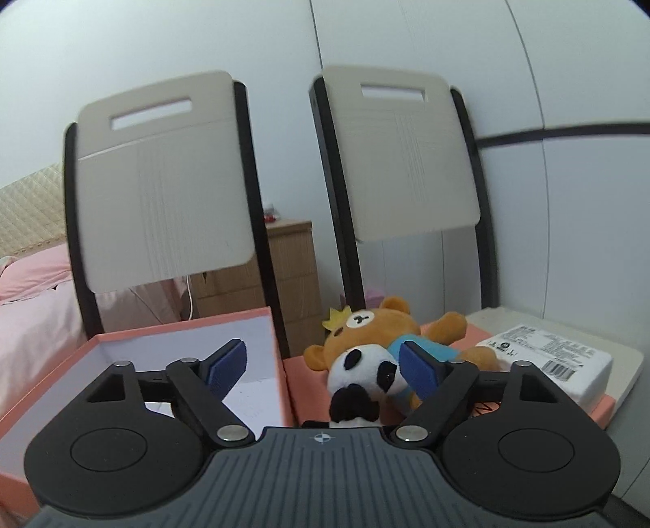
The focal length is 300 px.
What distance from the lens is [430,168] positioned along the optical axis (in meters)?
0.524

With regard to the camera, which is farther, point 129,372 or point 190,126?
point 190,126

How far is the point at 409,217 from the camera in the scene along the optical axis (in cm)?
51.8

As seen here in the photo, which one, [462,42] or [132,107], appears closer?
[132,107]

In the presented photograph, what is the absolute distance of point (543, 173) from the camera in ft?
1.375

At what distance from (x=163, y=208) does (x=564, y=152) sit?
0.662m

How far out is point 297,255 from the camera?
95.7 cm

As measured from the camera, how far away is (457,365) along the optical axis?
0.323 ft

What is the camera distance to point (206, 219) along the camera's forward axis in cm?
43.4

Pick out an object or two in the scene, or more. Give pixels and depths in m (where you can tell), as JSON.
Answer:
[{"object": "wooden cabinet", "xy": [292, 260], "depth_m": 0.956}, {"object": "flat pink lid", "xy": [300, 390], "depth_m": 0.351}, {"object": "small panda plush", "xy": [361, 377], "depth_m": 0.212}, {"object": "white labelled packet", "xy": [548, 361], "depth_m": 0.205}, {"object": "pink bed", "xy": [29, 300]}, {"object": "open pink box", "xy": [183, 337], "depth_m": 0.412}]

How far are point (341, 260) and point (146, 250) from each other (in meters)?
0.316

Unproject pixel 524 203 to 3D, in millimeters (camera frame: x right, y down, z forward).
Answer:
(389, -133, 481)

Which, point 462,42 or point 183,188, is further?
point 462,42

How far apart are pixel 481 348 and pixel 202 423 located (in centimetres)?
24.7

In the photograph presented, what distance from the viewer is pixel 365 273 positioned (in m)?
1.348

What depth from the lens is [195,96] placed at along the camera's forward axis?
16.15 inches

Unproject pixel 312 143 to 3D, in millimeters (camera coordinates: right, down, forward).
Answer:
(-44, -604, 1330)

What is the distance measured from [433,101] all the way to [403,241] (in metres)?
0.523
